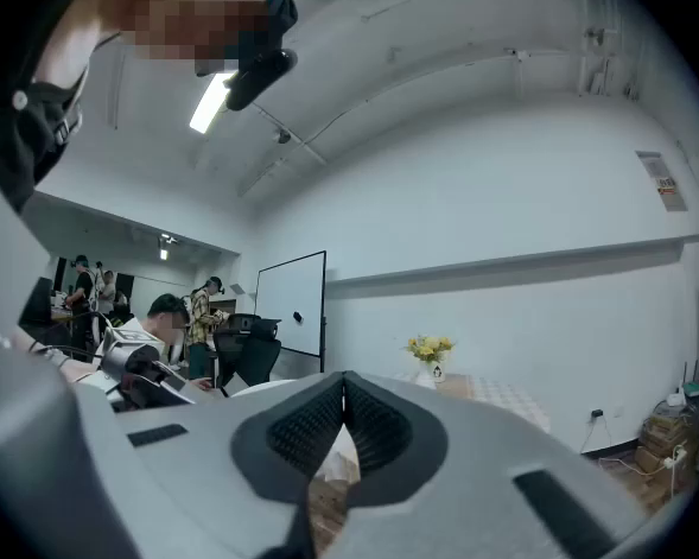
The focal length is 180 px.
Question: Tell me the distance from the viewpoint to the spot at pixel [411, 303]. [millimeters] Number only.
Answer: 1133

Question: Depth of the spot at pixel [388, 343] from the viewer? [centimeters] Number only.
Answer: 116.1

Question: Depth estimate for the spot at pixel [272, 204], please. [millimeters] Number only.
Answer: 2402

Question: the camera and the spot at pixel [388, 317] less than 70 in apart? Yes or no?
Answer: yes

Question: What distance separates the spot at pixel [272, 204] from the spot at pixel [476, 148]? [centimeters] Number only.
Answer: 249.3

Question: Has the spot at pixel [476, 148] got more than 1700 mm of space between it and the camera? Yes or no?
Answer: no

